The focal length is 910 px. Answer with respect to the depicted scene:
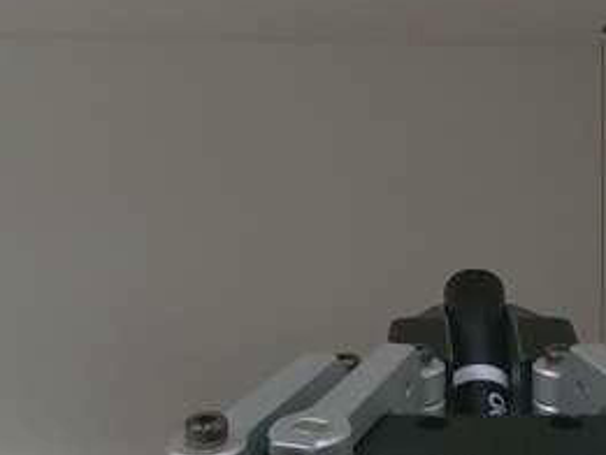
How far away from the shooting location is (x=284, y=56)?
1.372 ft

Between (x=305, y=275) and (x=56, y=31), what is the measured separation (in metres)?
0.154

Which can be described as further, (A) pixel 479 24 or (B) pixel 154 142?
(B) pixel 154 142

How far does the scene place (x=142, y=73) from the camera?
0.425m

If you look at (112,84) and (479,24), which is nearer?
(479,24)

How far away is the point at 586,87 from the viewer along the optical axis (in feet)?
1.335

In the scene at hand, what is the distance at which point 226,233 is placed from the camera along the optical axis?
1.394 feet

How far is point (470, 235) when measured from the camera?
0.415m

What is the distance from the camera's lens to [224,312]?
0.427 m

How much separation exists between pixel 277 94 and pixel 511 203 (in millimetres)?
119

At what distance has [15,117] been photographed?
431 mm

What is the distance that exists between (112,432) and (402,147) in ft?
0.597

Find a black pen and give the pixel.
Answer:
[479, 333]

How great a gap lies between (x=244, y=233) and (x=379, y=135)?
0.248 ft

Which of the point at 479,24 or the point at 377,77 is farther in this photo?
the point at 377,77

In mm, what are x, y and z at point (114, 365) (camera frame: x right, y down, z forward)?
(-82, 61, 432)

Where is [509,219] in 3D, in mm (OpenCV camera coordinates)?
(95, -3, 413)

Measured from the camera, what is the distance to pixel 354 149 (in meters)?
0.418
